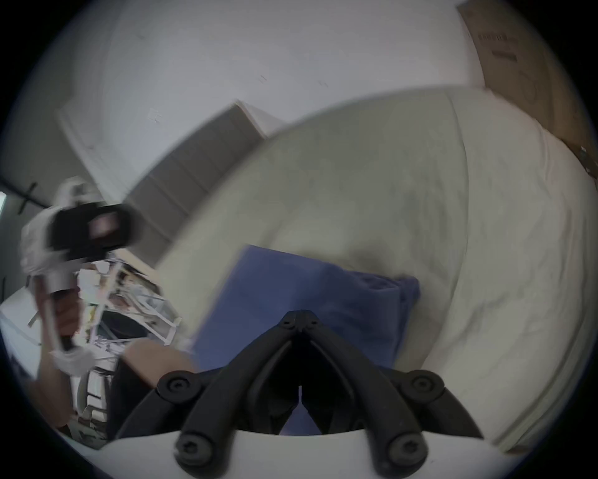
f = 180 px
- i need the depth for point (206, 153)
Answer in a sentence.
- The depth of point (206, 153) is 33.1 in.
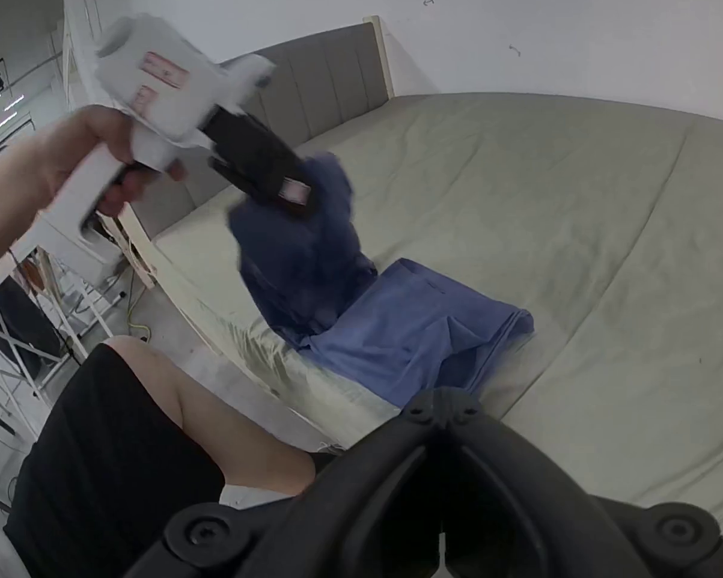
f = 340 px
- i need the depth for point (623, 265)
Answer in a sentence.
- The depth of point (623, 265) is 13.2 in.
